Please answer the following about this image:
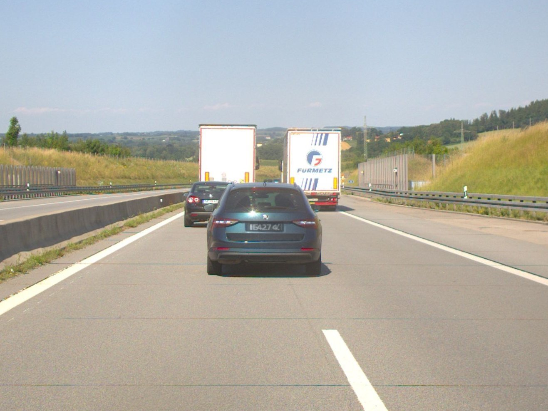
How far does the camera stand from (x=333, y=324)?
15.0 meters

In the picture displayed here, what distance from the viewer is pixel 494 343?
44.1 feet

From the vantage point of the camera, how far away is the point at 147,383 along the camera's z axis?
1059 cm

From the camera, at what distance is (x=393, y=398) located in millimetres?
10081

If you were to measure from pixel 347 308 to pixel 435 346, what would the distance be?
3.73 m

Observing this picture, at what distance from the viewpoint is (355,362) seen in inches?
470

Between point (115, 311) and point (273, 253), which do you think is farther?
point (273, 253)

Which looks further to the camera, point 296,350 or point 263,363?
point 296,350

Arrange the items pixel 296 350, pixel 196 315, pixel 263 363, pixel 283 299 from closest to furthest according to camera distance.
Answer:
pixel 263 363, pixel 296 350, pixel 196 315, pixel 283 299

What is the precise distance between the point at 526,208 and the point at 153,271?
34.0 metres

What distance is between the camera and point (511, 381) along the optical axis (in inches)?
425

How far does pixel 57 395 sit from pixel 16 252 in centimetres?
1378

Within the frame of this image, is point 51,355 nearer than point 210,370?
No

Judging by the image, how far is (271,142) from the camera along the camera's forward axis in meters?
63.9

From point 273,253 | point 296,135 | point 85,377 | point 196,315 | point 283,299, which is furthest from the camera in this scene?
point 296,135

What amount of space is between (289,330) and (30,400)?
489 cm

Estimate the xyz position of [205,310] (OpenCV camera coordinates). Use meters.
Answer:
(-0.79, 1.21, 16.44)

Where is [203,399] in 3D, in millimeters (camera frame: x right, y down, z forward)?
(-488, 1329, 9859)

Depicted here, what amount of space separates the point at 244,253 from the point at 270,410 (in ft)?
35.4

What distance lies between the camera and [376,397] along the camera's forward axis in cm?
997

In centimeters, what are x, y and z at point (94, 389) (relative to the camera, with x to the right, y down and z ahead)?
(-129, 131, 1023)

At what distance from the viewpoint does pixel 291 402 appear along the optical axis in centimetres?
974

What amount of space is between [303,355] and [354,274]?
35.3 ft
